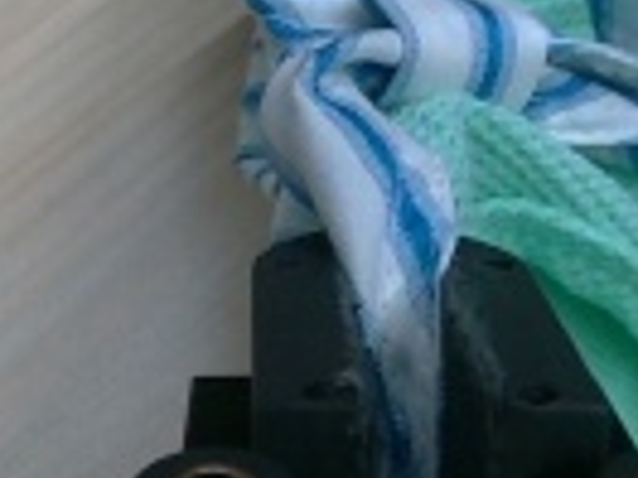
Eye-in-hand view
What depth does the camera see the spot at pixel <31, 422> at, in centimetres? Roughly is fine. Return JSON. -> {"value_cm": 16}
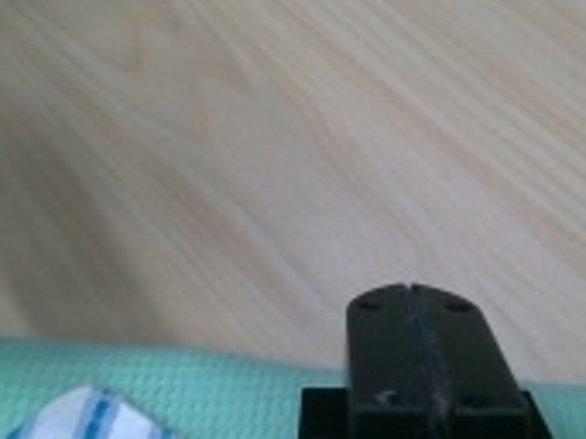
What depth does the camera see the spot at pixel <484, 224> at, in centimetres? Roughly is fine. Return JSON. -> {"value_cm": 19}
